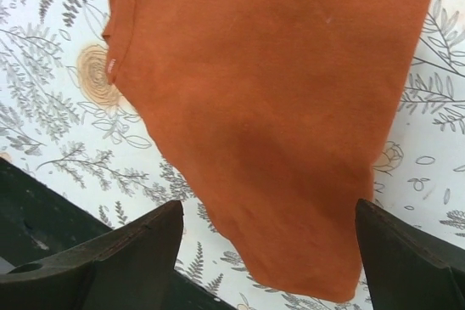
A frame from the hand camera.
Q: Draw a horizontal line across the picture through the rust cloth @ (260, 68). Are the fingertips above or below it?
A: below
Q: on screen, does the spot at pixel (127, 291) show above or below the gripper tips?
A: below
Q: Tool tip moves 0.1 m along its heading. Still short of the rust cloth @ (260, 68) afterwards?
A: no
